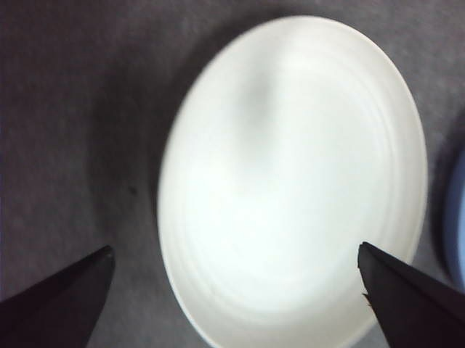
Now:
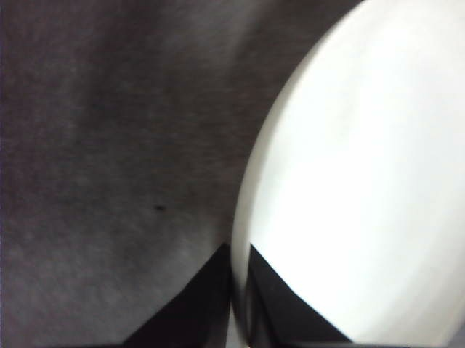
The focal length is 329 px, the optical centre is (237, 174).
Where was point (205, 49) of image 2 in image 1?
[167, 71]
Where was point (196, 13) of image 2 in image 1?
[160, 46]
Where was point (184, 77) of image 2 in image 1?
[151, 91]
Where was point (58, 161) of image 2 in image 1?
[54, 150]
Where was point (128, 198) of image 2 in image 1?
[107, 181]
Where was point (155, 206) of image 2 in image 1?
[128, 188]
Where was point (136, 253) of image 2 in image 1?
[114, 227]
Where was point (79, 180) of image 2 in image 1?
[70, 166]
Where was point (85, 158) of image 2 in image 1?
[75, 149]
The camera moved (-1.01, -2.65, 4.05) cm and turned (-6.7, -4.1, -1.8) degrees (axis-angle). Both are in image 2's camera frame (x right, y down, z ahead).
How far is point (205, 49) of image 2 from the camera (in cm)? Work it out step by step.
In image 1: (167, 71)
Lens distortion: small
With the camera's turn undone = (167, 71) rotated by (6.7, 4.1, 1.8) degrees = (193, 27)
Parallax in y = 27 - 49 = -22 px
Pixels from centre = 27 - 174 = -147 px
Depth = (focal length · move down - pixels from centre · move ahead) / parallax = (329 · (-2.65) - (-147) · 4.05) / (-22) = (-871.85 - (-595.35)) / (-22) = -276.5 / (-22) = 12.6 cm
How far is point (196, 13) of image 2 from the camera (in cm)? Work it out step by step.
In image 1: (160, 46)
Lens distortion: small
With the camera's turn undone = (160, 46) rotated by (6.7, 4.1, 1.8) degrees = (186, -1)
Parallax in y = -1 - 13 = -14 px
Pixels from centre = -1 - 174 = -175 px
Depth = (focal length · move down - pixels from centre · move ahead) / parallax = (329 · (-2.65) - (-175) · 4.05) / (-14) = (-871.85 - (-708.75)) / (-14) = -163.1 / (-14) = 11.7 cm
